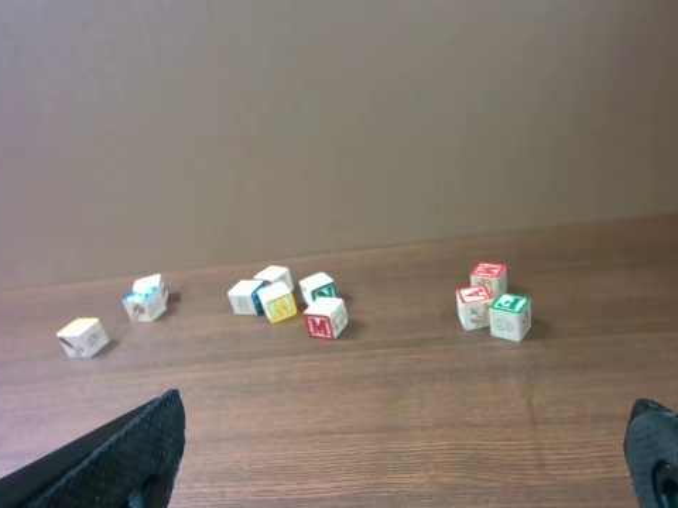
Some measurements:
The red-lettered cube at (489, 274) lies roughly 39.0 centimeters from the fingertips.
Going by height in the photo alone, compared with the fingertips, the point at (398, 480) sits lower.
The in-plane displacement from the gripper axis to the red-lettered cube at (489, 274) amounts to 8.5 centimeters right and 14.6 centimeters down.
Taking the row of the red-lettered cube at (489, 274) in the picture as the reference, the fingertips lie below it.
